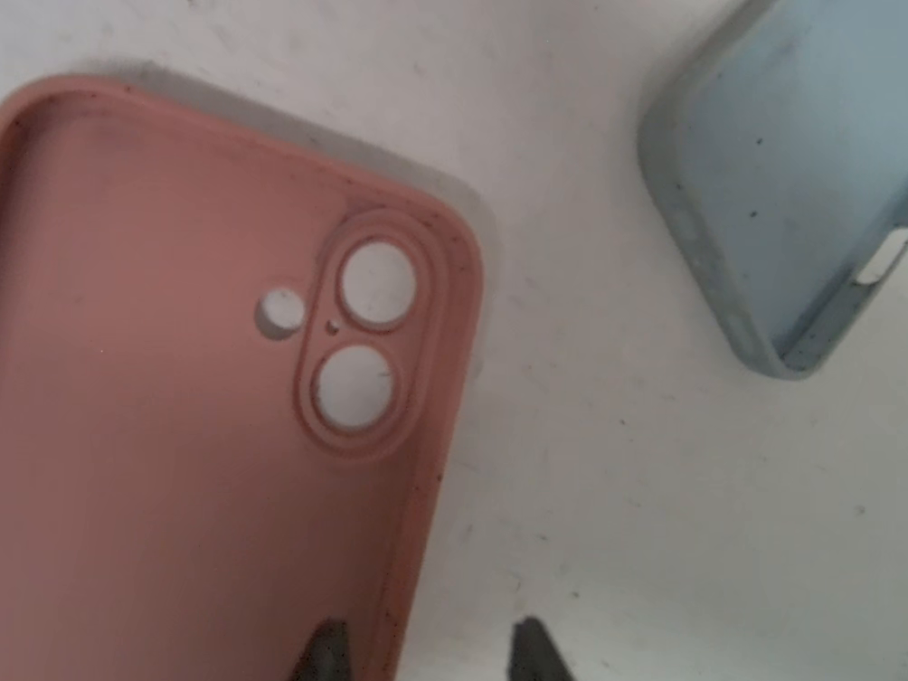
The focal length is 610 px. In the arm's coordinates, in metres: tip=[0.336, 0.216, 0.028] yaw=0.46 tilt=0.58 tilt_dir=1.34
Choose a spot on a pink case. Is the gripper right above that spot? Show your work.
Pink case: pixel (147, 472)
Going straight down, the gripper lands at: (388, 597)
Gap right in the image ≈ -0.039 m
Gap up in the image ≈ 0.026 m
Image right, in the arm's axes = (cos(yaw), sin(yaw)) = (cos(0.46), sin(0.46)) = (0.896, 0.444)
Image up, in the arm's axes = (-sin(yaw), cos(yaw)) = (-0.444, 0.896)
Move = gap right · image right + gap up · image up = -0.039 · (0.896, 0.444) + 0.026 · (-0.444, 0.896) = (-0.046, 0.006) m
New position = tip + move = (0.336, 0.216) + (-0.046, 0.006) = (0.290, 0.222) m
Length of the move = √((-0.046)² + 0.006²) = 0.046 m
Lined up (within 0.02 m)? 0.046 ≥ 0.02, so no
